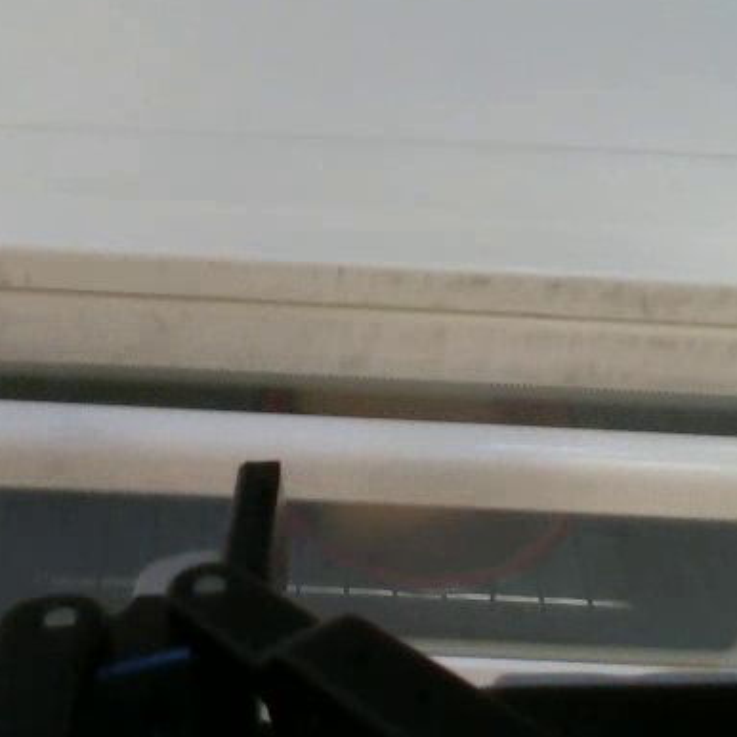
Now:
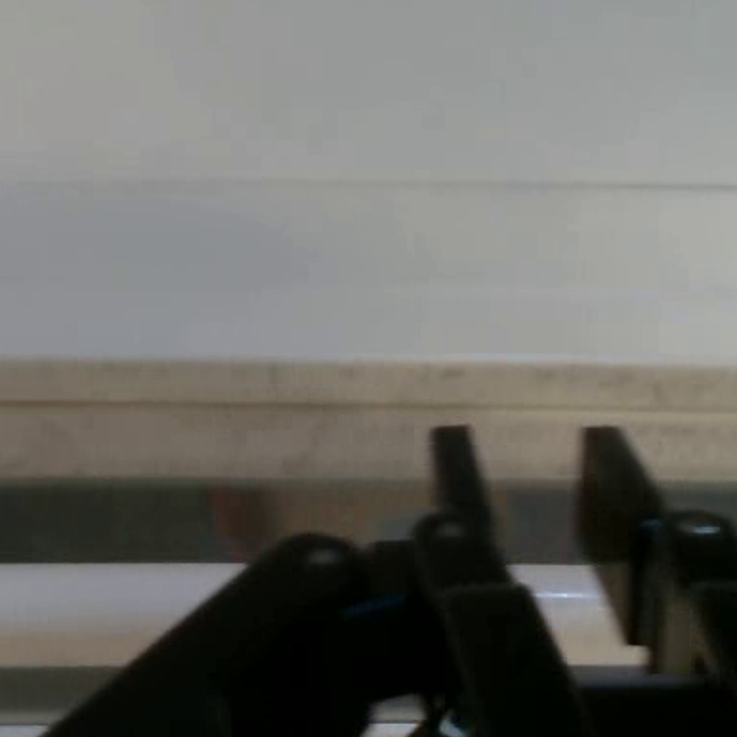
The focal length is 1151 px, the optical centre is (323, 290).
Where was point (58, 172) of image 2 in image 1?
[169, 125]
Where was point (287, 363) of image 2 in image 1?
[350, 267]
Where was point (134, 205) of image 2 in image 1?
[229, 150]
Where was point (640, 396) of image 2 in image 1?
[630, 308]
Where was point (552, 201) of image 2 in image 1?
[564, 161]
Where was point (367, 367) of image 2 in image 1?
[413, 273]
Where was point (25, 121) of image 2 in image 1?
[142, 87]
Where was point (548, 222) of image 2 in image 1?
[560, 176]
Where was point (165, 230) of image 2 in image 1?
[254, 169]
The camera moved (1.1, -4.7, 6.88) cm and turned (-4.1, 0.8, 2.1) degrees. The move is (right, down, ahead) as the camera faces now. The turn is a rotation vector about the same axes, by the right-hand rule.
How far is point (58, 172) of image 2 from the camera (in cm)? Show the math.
In image 1: (169, 125)
Lens distortion: small
Without the rotation = (169, 125) rotated by (4.1, -0.8, -2.1) degrees = (143, 46)
Disparity in y = 46 − 172 = -126 px
Pixels from centre = 46 − 290 = -244 px
Depth = (focal length × move down − pixels from centre × move ahead) ÷ disparity = (1151 × (-4.7) − (-244) × 6.88) ÷ (-126) = (-5409.7 − (-1678.72)) ÷ (-126) = -3730.98 ÷ (-126) = 29.6 cm
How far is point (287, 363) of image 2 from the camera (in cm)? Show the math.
In image 1: (350, 267)
Lens distortion: small
Without the rotation = (350, 267) rotated by (4.1, -0.8, -2.1) degrees = (332, 184)
Disparity in y = 184 − 363 = -179 px
Pixels from centre = 184 − 290 = -106 px
Depth = (focal length × move down − pixels from centre × move ahead) ÷ disparity = (1151 × (-4.7) − (-106) × 6.88) ÷ (-179) = (-5409.7 − (-729.28)) ÷ (-179) = -4680.42 ÷ (-179) = 26.1 cm
